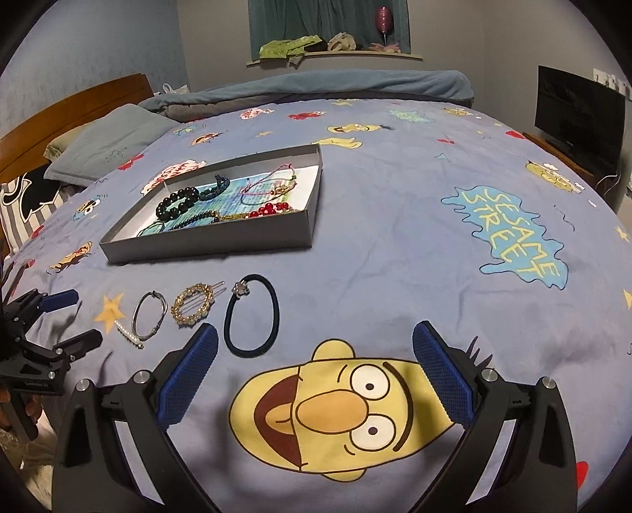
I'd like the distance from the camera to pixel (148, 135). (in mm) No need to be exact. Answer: 834
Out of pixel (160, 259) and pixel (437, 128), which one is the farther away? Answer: pixel (437, 128)
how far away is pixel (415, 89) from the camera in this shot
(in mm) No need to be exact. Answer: 850
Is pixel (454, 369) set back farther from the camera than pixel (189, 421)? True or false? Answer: False
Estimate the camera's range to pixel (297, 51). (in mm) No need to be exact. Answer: 1543
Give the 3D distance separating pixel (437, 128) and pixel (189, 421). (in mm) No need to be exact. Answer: 696
